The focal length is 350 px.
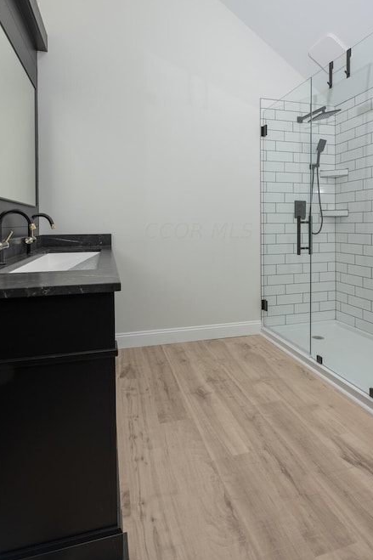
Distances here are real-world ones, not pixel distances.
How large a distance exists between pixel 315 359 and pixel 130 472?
1479 mm

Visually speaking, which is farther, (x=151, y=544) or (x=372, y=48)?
(x=372, y=48)

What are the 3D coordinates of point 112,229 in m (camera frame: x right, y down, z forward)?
(-0.60, -0.43, 2.83)

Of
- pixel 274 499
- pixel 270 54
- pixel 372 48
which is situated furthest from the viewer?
pixel 270 54

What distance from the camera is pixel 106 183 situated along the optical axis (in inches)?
109

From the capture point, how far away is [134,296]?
297 cm

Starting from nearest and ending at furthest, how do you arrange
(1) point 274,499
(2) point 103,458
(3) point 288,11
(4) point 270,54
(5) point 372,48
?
(2) point 103,458
(1) point 274,499
(5) point 372,48
(3) point 288,11
(4) point 270,54

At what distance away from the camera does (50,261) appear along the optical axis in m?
2.10

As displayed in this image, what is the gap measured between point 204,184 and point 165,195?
36 cm

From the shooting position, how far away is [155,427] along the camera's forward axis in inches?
76.5

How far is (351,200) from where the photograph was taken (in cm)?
242

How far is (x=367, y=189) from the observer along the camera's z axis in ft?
7.31

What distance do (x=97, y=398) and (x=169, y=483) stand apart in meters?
0.70

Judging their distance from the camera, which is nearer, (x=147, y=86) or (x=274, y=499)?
(x=274, y=499)

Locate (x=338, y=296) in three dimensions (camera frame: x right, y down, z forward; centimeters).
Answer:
(120, 11, 273)

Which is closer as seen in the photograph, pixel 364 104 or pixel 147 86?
pixel 364 104

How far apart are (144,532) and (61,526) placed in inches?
13.2

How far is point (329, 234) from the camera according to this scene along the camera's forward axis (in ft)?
8.71

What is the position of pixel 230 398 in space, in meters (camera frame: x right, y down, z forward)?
(0.27, 0.69, 2.20)

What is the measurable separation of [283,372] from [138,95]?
7.93 ft

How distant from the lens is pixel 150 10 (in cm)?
260

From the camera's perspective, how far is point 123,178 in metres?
2.78

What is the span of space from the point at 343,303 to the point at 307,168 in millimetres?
1108
